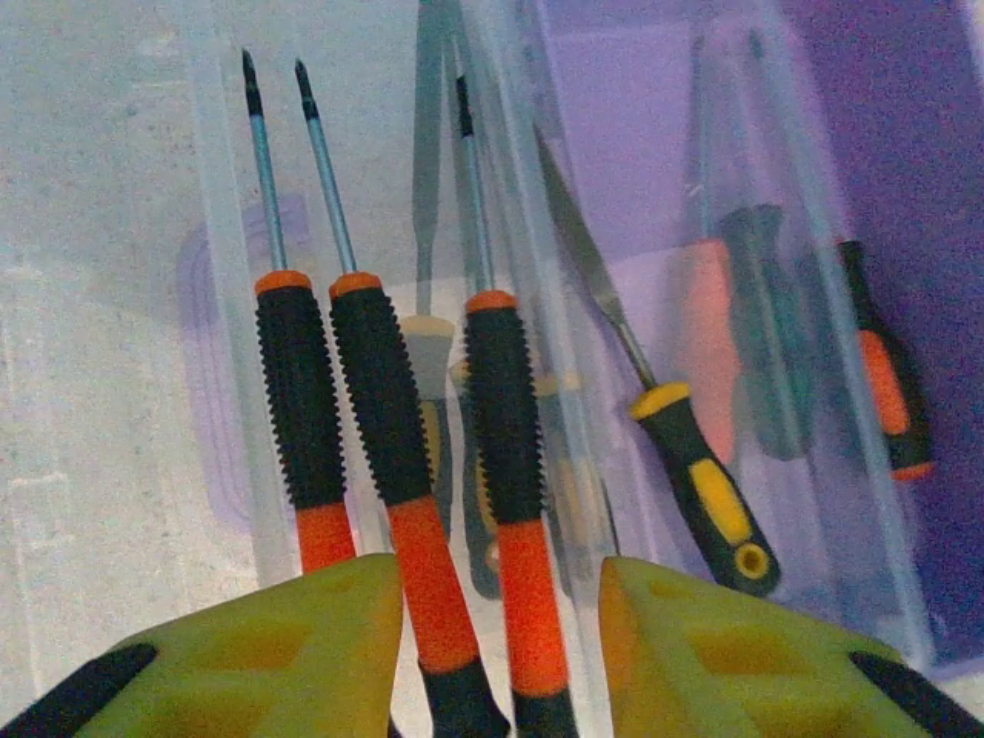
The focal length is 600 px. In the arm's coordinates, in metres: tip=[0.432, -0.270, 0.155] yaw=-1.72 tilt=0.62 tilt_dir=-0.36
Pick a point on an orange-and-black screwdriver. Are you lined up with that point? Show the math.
Orange-and-black screwdriver: at (500, 372)
Where the gripper would land, going straight down: (468, 537)
Error right in the picture ≈ 0.004 m
Error up in the picture ≈ 0.037 m
Picture right, in the arm's axes = (cos(yaw), sin(yaw)) = (cos(-1.72), sin(-1.72)) = (-0.149, -0.989)
Picture up, in the arm's axes = (-sin(yaw), cos(yaw)) = (0.989, -0.149)
Move = error right × picture right + error up × picture up = 0.004 × (-0.149, -0.989) + 0.037 × (0.989, -0.149) = (0.036, -0.009) m
Goal = tip + move = (0.432, -0.270) + (0.036, -0.009) = (0.468, -0.279) m
Distance to move = √(0.036² + (-0.009)²) = 0.037 m
Lined up (within 0.02 m)? 0.037 ≥ 0.02, so no
